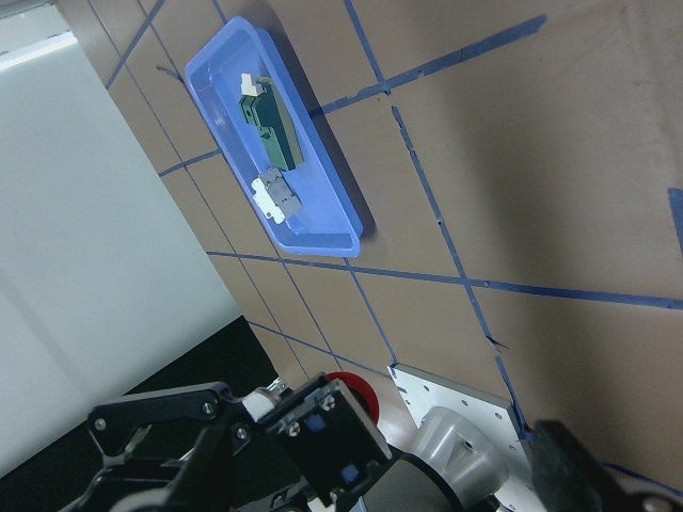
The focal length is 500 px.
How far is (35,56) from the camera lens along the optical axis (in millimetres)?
1578

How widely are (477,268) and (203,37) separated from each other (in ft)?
1.686

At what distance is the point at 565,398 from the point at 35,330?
1750 millimetres

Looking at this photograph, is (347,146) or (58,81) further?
(58,81)

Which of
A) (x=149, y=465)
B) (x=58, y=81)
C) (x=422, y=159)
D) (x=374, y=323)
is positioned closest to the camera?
(x=149, y=465)

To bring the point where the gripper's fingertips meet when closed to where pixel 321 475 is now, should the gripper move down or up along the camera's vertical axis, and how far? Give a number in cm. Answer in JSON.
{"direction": "down", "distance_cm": 2.8}

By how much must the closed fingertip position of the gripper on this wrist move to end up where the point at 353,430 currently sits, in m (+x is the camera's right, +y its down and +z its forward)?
(-0.008, 0.010, 0.032)

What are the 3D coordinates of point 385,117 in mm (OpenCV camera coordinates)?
(44, -146, 525)

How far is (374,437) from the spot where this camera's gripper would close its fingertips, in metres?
0.033

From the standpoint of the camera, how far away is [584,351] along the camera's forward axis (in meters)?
0.499

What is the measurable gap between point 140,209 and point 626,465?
1725 millimetres

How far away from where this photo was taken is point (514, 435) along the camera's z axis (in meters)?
0.665

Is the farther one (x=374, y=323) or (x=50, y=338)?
(x=50, y=338)

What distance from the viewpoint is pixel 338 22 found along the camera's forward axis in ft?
1.638

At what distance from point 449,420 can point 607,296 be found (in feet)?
1.257

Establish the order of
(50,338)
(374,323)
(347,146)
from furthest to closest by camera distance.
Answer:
(50,338), (374,323), (347,146)

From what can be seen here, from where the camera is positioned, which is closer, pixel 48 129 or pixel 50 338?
pixel 48 129

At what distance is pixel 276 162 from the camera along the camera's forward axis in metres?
0.699

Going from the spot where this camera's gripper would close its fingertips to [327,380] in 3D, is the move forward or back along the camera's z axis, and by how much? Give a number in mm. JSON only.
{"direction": "forward", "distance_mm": 72}

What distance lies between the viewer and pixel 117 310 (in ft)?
6.064

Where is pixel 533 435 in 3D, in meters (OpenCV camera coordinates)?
(0.249, 0.236, 0.652)

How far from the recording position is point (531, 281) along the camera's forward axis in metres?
0.500

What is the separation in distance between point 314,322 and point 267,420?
0.816 metres

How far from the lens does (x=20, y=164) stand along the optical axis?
1613 mm

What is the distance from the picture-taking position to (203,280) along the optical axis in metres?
1.999

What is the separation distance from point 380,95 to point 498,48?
0.498 feet

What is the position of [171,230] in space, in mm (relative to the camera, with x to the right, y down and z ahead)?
(-664, -97, 1913)
